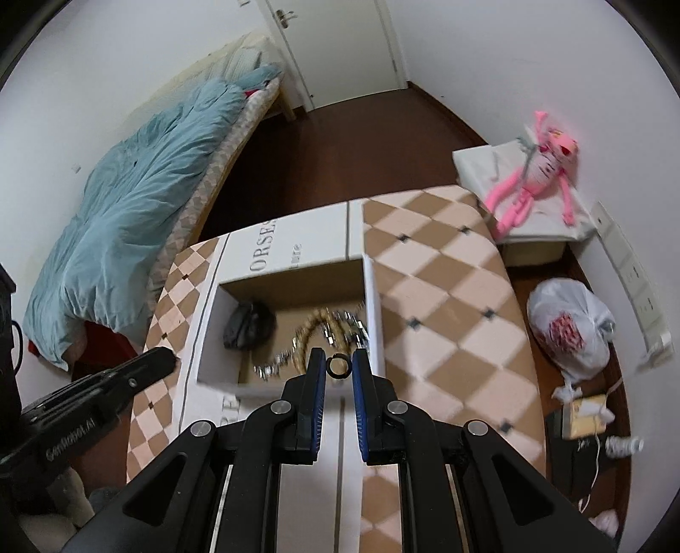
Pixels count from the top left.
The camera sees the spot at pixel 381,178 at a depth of 112.6 cm.
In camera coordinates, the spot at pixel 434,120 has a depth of 132.3 cm.
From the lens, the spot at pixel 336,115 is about 171.4 cm away.
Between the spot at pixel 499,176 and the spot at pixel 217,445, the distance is 92.1 cm.
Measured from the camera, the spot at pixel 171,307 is 39.7 cm away.
